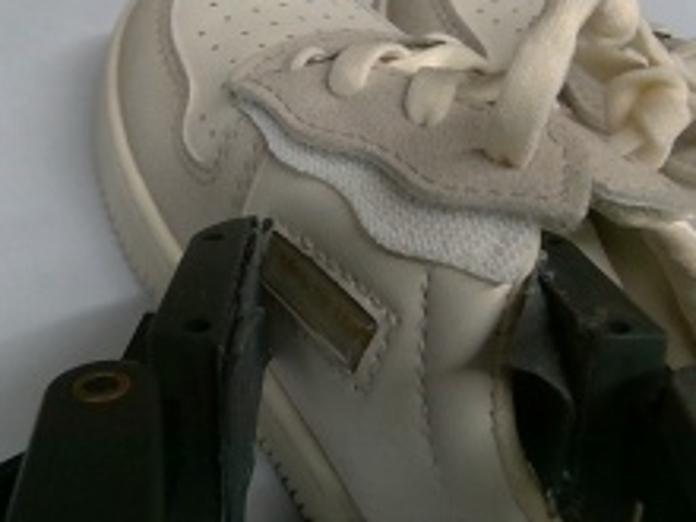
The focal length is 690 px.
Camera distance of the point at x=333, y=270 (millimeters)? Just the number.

90

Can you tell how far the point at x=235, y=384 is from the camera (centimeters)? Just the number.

7.5

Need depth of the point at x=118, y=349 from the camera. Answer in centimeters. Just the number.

12.8

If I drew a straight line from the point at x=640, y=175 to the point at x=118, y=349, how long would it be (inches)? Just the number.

3.7

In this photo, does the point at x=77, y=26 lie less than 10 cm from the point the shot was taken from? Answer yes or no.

No

